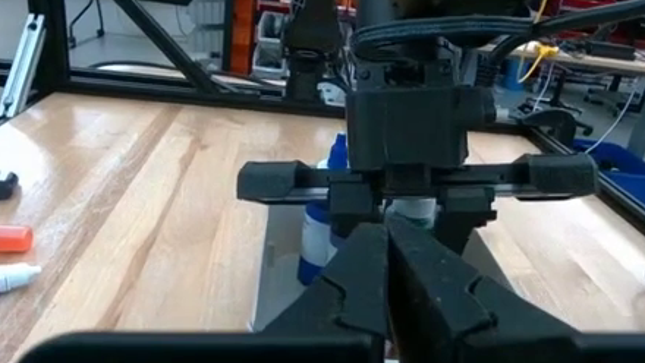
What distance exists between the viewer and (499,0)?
7.74 inches

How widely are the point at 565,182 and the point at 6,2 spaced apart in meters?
4.658

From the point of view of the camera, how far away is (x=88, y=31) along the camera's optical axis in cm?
360.0

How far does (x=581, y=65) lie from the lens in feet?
7.262

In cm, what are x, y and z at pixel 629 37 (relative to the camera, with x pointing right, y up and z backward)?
(228.3, 107.0, -337.5)

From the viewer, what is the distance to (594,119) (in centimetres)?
353.7

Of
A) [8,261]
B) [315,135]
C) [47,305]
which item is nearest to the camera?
[47,305]

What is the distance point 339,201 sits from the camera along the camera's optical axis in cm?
25.1

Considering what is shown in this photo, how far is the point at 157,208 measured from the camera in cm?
43.9

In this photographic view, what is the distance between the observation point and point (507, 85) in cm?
356.0

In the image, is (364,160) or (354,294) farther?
(364,160)

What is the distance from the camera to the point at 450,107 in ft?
0.681

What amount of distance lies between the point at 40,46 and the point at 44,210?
32.3cm

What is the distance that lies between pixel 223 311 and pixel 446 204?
17.7 centimetres

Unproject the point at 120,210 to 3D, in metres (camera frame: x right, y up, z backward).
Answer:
(-0.179, -0.025, -0.429)

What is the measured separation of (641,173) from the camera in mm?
2455

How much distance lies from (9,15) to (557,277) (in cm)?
416.1

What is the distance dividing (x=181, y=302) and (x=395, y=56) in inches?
8.69

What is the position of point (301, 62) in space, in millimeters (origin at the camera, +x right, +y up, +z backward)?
(-31, 179, -705)

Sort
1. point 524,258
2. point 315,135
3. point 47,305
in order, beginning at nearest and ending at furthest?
point 47,305 < point 524,258 < point 315,135

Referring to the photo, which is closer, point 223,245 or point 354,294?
point 354,294

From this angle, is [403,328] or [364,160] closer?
[403,328]
